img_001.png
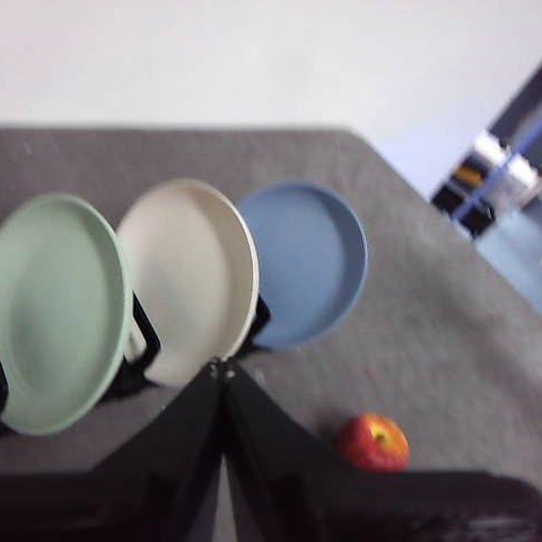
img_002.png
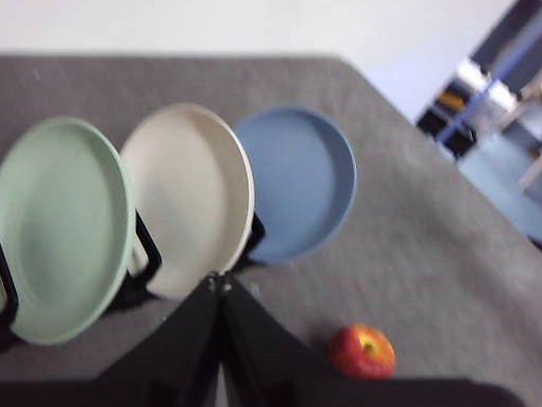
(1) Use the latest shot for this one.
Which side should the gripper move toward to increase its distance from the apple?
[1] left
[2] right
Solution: [1]
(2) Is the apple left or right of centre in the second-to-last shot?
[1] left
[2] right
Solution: [2]
